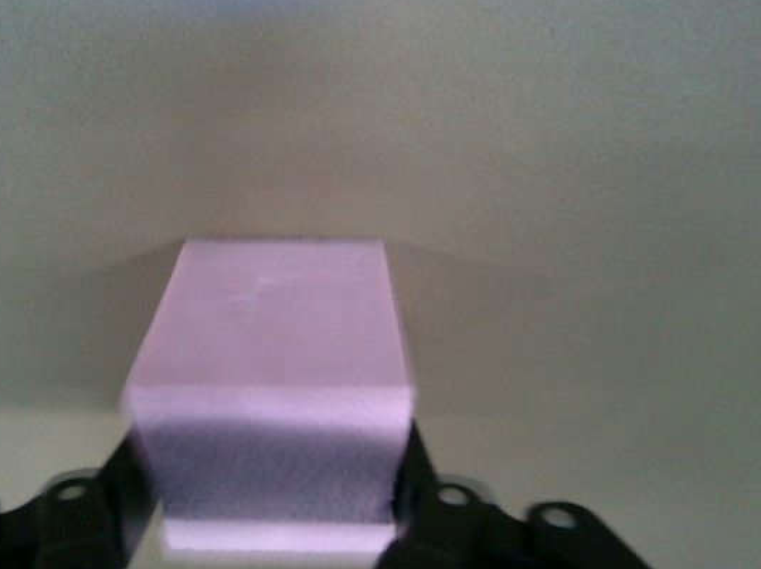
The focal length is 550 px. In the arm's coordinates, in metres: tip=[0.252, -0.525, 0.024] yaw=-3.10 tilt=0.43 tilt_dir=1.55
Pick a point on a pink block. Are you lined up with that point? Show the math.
Pink block: at (274, 384)
Spot straight below the gripper: (277, 456)
Error right in the image ≈ 0.004 m
Error up in the image ≈ 0.057 m
Image right, in the arm's axes = (cos(yaw), sin(yaw)) = (cos(-3.10), sin(-3.10)) = (-0.999, -0.042)
Image up, in the arm's axes = (-sin(yaw), cos(yaw)) = (0.042, -0.999)
Move = error right × image right + error up × image up = 0.004 × (-0.999, -0.042) + 0.057 × (0.042, -0.999) = (-0.002, -0.057) m
Target = tip + move = (0.252, -0.525) + (-0.002, -0.057) = (0.250, -0.582) m
Distance to move = √((-0.002)² + (-0.057)²) = 0.057 m
Lined up (within 0.02 m)? 0.057 ≥ 0.02, so no
